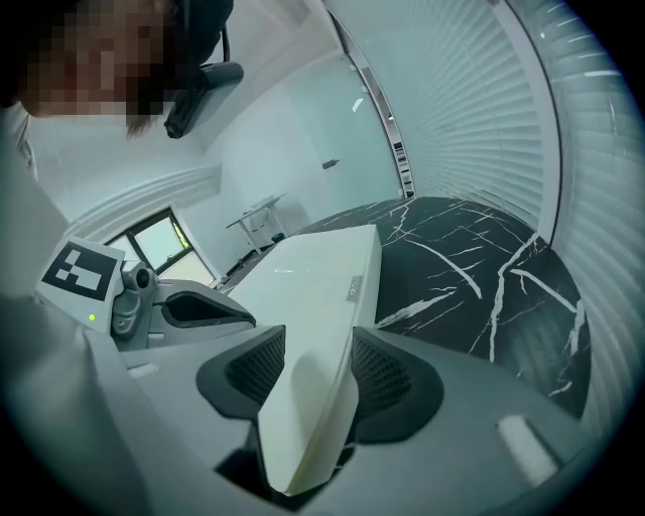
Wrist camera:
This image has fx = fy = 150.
Q: Need the camera-distance difference: the surface at (227, 205) minus the surface at (351, 160).
A: 3.6 feet
Q: Need to know if the surface at (277, 121) is further from the camera than the surface at (260, 188). (yes/no)
A: No
Q: how far away is the surface at (326, 253) from the camera in this shot
A: 0.6 feet
Q: Does the surface at (405, 248) or the surface at (236, 133) sit farther from the camera?
A: The surface at (236, 133)
Q: Judging from the image, how far is the surface at (326, 253) from the surface at (351, 160)?
A: 6.3 feet
Q: Quick check: how far is the surface at (277, 121) from the surface at (227, 205)?
A: 6.3 feet
